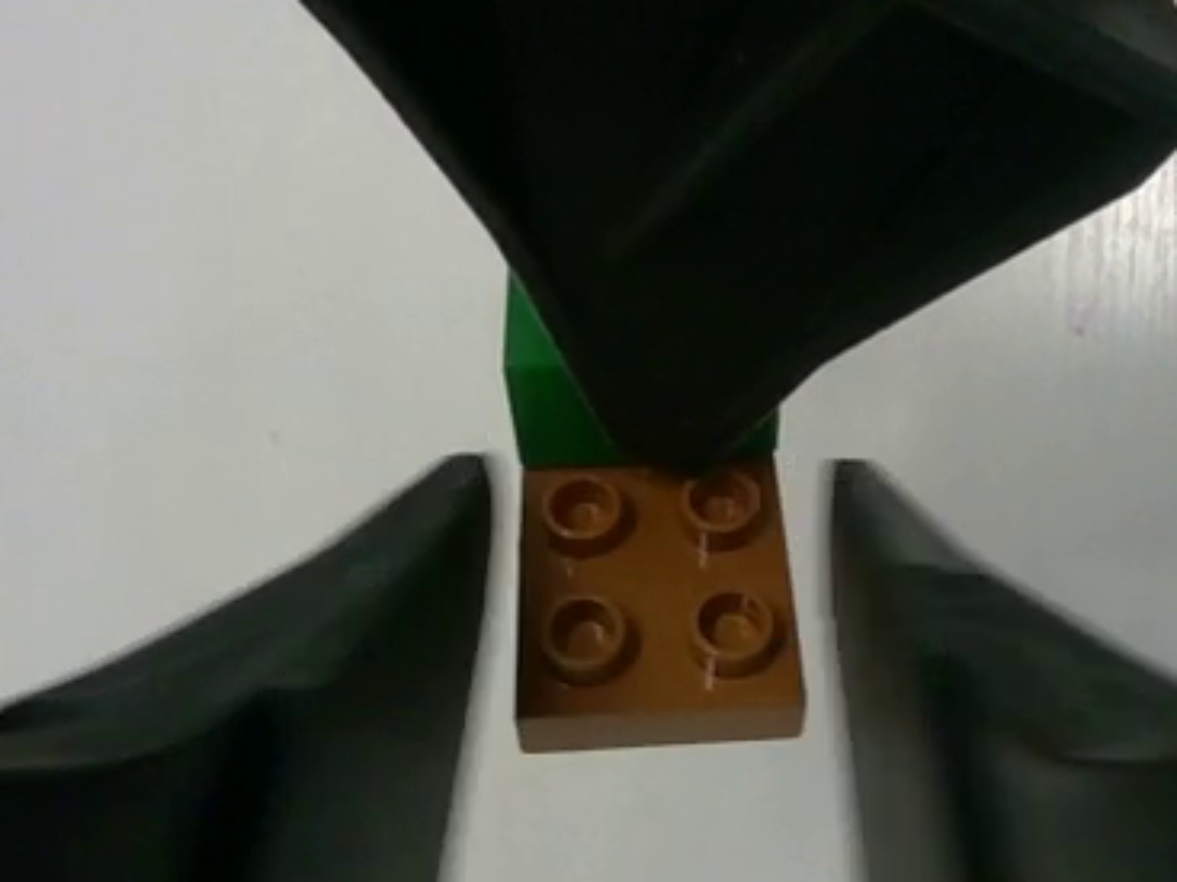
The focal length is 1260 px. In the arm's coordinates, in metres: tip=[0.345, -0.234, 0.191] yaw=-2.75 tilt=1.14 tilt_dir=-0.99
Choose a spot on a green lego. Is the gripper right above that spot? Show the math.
Green lego: at (556, 428)
Spot straight below the gripper: (655, 485)
Offset right in the picture ≈ -0.006 m
Offset up in the picture ≈ 0.006 m
Picture right, in the arm's axes = (cos(yaw), sin(yaw)) = (cos(-2.75), sin(-2.75)) = (-0.924, -0.382)
Picture up, in the arm's axes = (-sin(yaw), cos(yaw)) = (0.382, -0.924)
Move = offset right × picture right + offset up × picture up = -0.006 × (-0.924, -0.382) + 0.006 × (0.382, -0.924) = (0.008, -0.003) m
New position = tip + move = (0.345, -0.234) + (0.008, -0.003) = (0.353, -0.237) m
Distance to move = √(0.008² + (-0.003)²) = 0.009 m
Lined up (within 0.02 m)? 0.009 < 0.02, so yes
